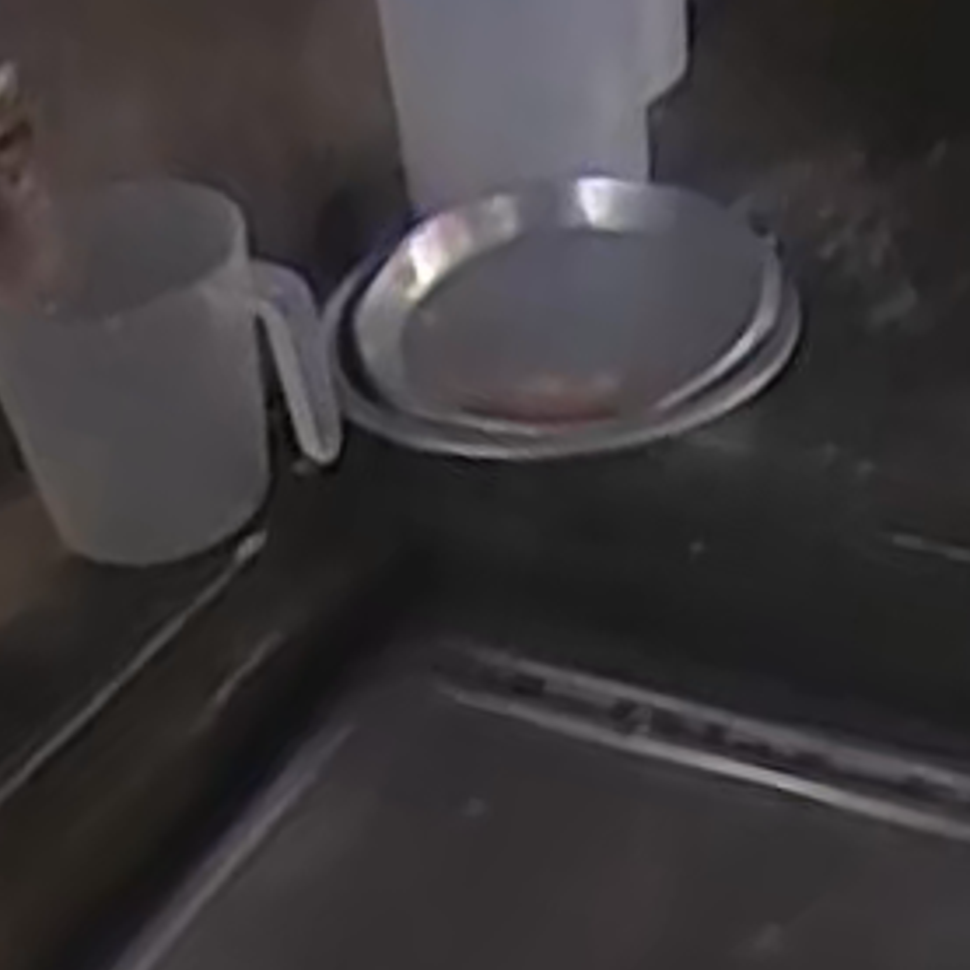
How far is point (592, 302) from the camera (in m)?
1.075
